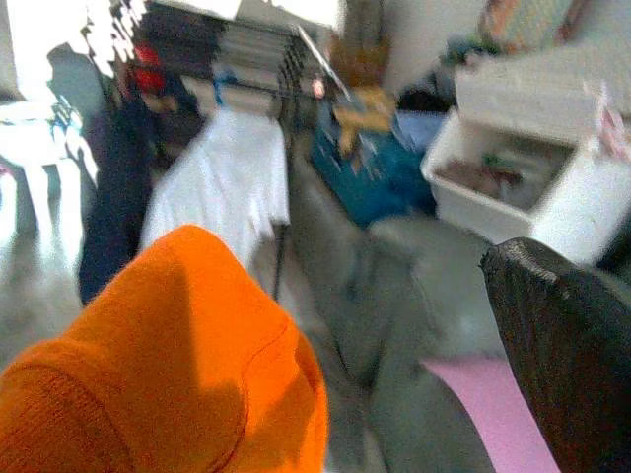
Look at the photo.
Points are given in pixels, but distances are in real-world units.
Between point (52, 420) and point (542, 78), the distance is 103.5 cm.
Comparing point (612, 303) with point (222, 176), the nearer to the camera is point (612, 303).
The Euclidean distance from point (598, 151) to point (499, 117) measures 23.4 cm.
